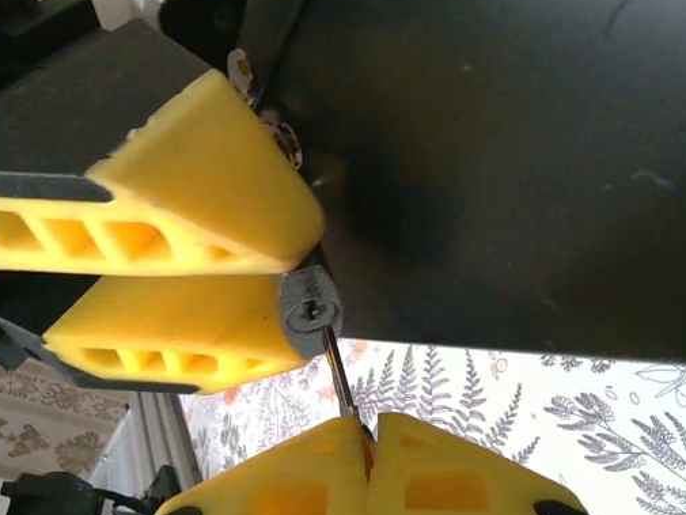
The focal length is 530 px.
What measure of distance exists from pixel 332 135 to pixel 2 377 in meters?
0.72

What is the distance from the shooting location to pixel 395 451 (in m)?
0.08

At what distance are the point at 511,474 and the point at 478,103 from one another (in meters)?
0.05

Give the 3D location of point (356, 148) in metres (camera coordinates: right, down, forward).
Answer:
(0.003, -0.023, 0.111)

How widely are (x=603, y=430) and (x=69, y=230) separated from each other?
0.22 meters

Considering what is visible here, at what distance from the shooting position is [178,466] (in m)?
0.54

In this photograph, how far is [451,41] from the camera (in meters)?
0.07

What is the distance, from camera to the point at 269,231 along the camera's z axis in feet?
0.32

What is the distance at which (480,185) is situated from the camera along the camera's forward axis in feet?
0.27

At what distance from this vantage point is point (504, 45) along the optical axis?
6.5 cm

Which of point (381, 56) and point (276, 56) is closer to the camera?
point (381, 56)

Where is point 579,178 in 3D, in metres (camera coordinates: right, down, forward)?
(0.029, -0.010, 0.065)

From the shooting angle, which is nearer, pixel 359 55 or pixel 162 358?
pixel 359 55

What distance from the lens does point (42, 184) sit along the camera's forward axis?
0.281ft

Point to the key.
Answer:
(340, 383)

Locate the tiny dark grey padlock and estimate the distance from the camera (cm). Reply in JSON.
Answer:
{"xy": [311, 306], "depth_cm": 10.9}

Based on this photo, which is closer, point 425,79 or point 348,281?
point 425,79

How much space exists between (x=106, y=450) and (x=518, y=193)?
779mm

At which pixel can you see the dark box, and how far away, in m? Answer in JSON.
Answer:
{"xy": [533, 118], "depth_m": 0.067}

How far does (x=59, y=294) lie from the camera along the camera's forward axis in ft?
0.43
